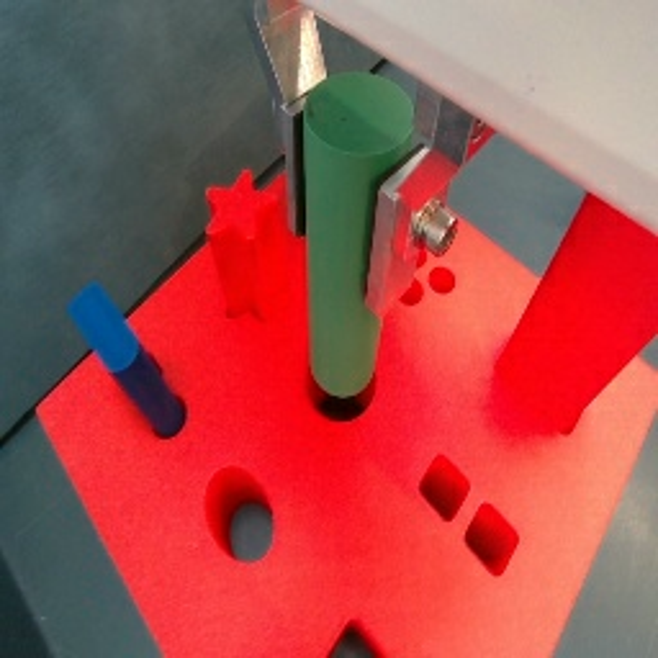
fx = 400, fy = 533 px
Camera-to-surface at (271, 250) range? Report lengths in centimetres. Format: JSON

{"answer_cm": 20.3}

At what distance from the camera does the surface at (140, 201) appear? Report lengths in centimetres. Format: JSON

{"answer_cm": 28.1}

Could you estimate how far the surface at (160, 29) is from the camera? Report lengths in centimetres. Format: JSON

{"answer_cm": 28.1}

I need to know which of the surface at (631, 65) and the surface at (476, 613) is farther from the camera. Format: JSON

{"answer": "surface at (476, 613)"}

